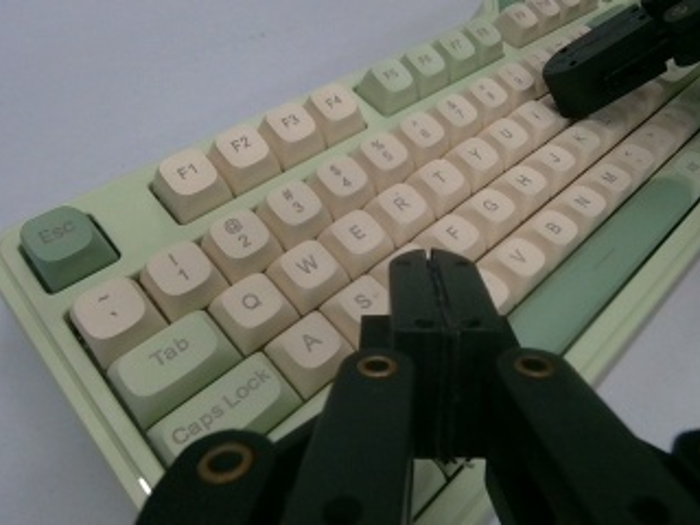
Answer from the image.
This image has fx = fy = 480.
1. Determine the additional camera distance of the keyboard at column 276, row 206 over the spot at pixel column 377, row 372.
7.4 cm
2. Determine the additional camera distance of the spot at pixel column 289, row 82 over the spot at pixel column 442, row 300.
15.8 cm
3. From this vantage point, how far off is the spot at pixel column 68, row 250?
12.8 cm
